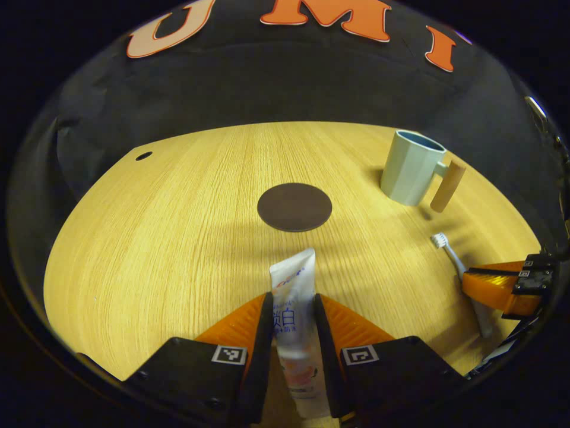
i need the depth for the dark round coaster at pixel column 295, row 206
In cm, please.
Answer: 23.7
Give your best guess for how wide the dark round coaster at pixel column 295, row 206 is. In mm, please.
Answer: 95
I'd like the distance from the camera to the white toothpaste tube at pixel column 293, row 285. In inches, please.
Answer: 5.0
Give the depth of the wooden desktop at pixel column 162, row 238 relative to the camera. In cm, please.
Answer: 19.9
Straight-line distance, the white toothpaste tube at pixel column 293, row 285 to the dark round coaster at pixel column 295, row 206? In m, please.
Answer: 0.131
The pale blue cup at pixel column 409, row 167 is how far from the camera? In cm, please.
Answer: 19.6
